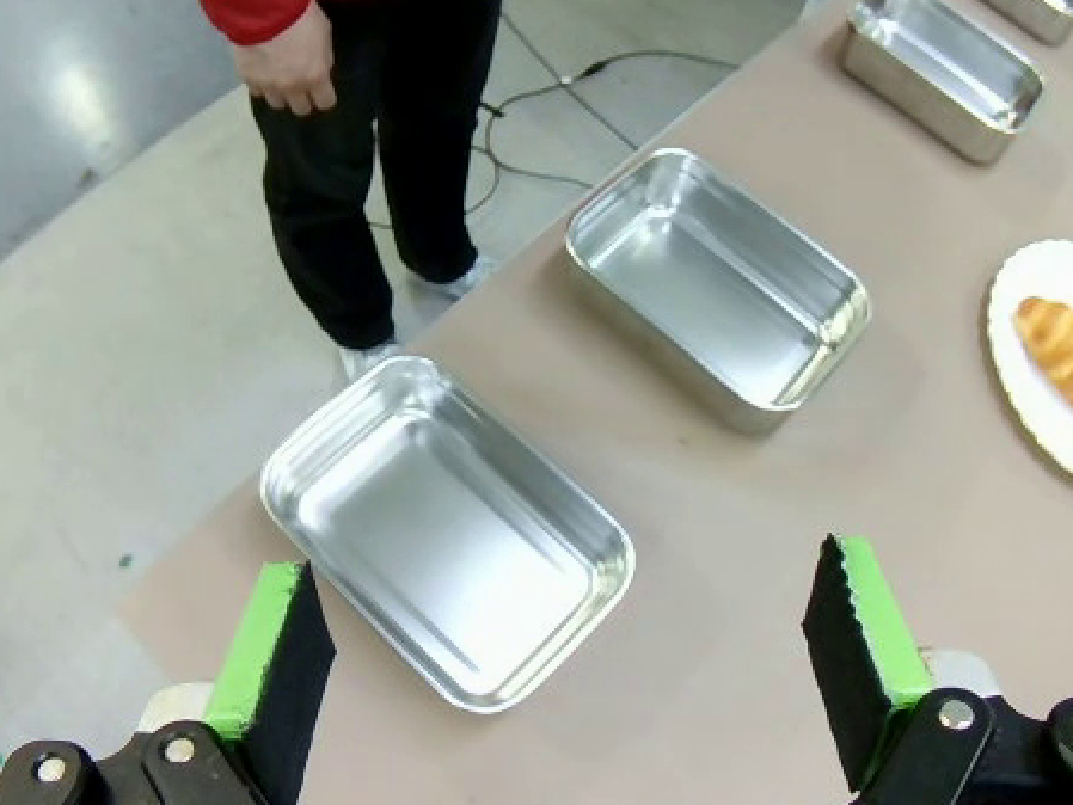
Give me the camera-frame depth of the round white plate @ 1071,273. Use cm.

It's roughly 60.4 cm from the lens.

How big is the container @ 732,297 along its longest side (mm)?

Roughly 190 mm at its longest.

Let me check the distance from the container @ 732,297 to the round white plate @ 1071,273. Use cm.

My estimate is 30.9 cm.

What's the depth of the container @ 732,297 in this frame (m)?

Looks like 0.584 m.

